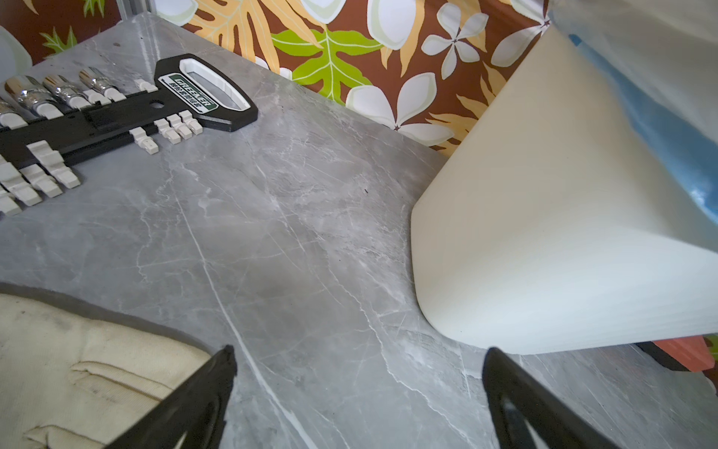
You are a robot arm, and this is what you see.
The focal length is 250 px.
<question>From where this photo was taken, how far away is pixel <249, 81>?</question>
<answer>It's 15.8 inches away.</answer>
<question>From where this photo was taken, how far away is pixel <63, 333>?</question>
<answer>It's 6.5 inches away.</answer>
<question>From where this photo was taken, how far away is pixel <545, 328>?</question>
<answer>It's 8.3 inches away.</answer>
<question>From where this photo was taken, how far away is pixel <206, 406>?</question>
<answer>It's 3.1 inches away.</answer>
